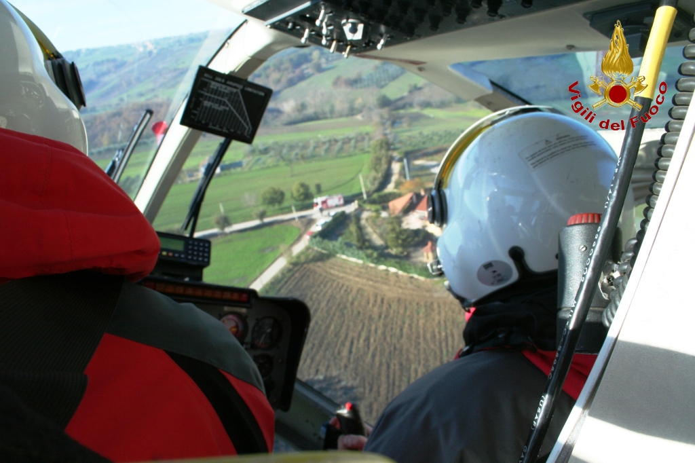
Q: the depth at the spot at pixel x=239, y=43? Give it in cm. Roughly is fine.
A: It's 117 cm away.
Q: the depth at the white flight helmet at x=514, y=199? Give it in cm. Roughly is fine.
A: It's 87 cm away.
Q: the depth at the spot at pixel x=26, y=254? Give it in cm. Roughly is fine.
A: It's 57 cm away.
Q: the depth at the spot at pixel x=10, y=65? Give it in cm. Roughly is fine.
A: It's 75 cm away.
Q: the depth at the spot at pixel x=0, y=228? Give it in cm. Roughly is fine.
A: It's 56 cm away.
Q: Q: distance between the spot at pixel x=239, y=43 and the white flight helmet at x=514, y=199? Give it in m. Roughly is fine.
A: Roughly 0.57 m in a straight line.
